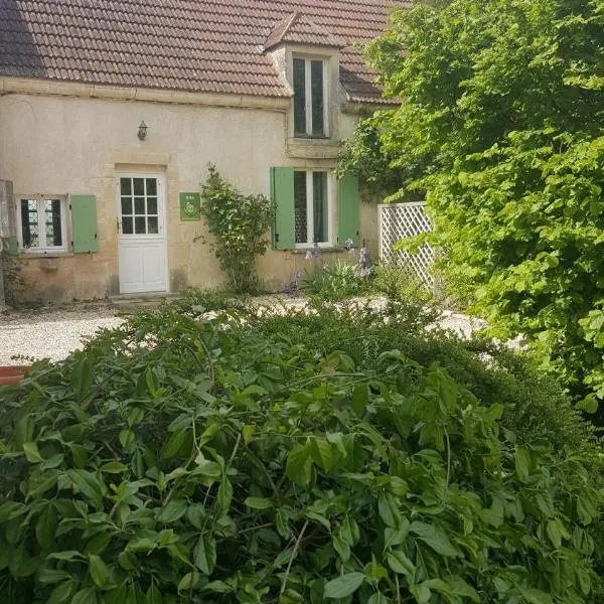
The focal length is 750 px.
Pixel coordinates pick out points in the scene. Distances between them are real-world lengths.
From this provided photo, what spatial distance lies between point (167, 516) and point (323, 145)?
13.9m

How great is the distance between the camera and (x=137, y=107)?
43.4 ft

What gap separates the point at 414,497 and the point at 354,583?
31 centimetres

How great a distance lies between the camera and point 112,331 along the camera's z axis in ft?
10.0

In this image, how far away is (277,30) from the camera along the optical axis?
49.1 ft

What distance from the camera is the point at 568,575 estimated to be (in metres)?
1.76

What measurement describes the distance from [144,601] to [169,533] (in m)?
0.13

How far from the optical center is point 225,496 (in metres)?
1.42

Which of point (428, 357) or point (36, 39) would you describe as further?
point (36, 39)

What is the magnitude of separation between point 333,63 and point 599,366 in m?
11.6

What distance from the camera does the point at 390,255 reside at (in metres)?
14.5

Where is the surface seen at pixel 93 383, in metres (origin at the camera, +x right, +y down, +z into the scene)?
(-0.52, 0.20, 1.85)

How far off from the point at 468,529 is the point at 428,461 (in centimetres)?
21

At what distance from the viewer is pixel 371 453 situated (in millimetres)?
1657

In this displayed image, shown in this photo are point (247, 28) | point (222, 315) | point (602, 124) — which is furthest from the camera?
point (247, 28)

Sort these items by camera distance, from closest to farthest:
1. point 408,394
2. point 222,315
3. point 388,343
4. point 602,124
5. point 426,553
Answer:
point 426,553, point 408,394, point 222,315, point 388,343, point 602,124

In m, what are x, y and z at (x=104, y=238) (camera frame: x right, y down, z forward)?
(-3.45, -1.12, 13.11)

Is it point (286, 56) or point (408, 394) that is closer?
point (408, 394)

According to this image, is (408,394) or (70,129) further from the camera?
(70,129)

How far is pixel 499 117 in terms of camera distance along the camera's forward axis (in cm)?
529

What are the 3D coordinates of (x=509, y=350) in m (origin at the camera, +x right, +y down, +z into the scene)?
(1.09, 0.26, 3.92)

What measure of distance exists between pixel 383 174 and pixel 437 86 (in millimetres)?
9163

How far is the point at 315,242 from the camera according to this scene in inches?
591
